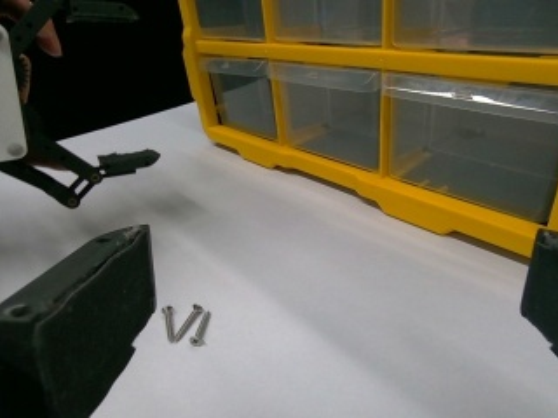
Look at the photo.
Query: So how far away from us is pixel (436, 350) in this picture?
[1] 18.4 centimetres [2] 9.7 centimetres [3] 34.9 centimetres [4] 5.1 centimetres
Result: 1
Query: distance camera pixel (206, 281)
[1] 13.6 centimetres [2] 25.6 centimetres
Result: 2
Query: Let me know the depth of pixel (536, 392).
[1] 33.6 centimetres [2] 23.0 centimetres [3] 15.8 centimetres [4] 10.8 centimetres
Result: 3
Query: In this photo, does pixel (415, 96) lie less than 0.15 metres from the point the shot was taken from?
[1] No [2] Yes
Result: 1
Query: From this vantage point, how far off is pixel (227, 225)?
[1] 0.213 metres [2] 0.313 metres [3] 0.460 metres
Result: 2
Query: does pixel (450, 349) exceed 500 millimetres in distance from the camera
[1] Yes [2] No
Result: 2
